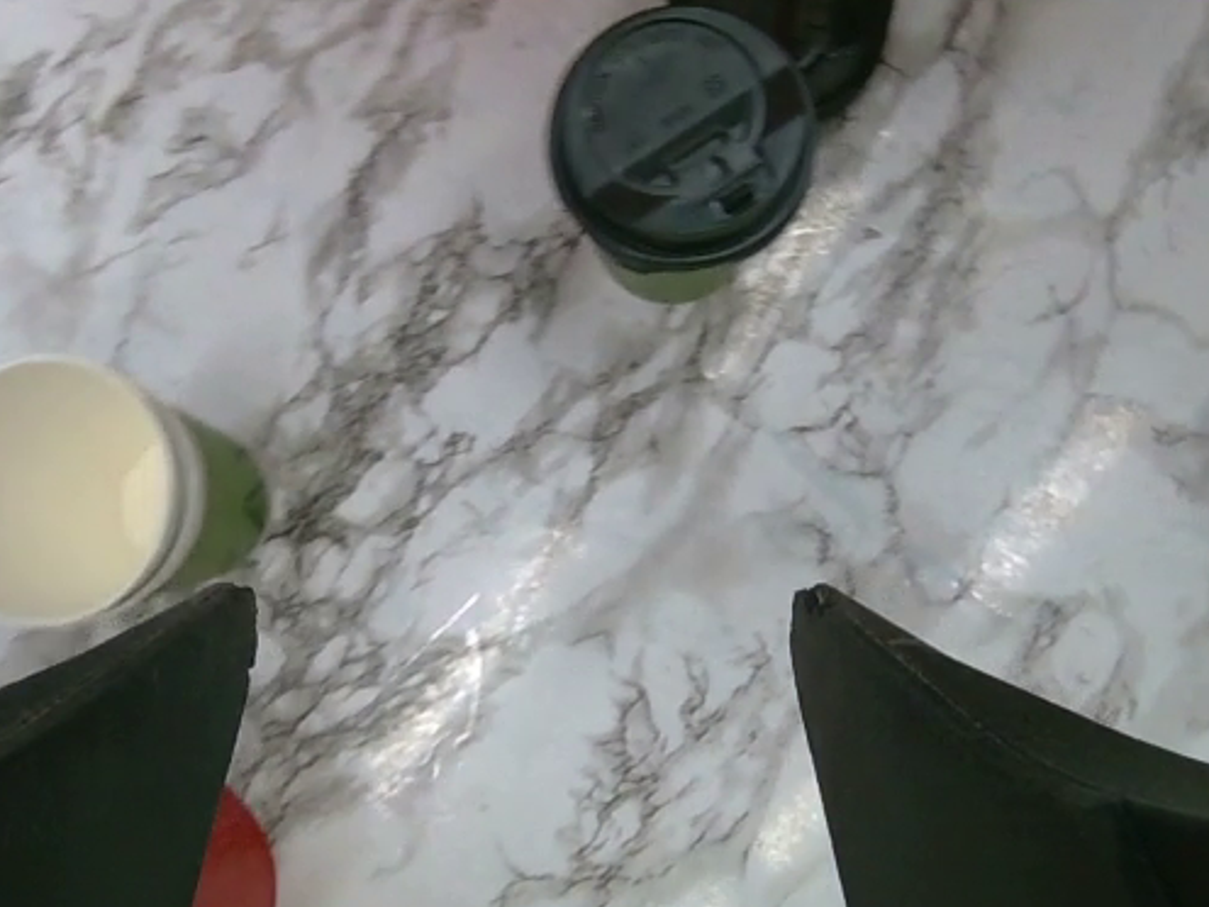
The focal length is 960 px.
Let me check the distance from the red cup at pixel (237,891) to the unlidded green cup at pixel (74,496). No need to be exact. Answer: 7 in.
In this image, is the lid at pixel (681,135) narrower than 7 in? Write 1 for yes and 0 for no. Answer: 1
Estimate the camera's range to the red cup at pixel (237,891). No need to be exact. Answer: 15 in.
Determine whether the unlidded green cup at pixel (74,496) or the lid at pixel (681,135) is closer to the camera. Answer: The lid.
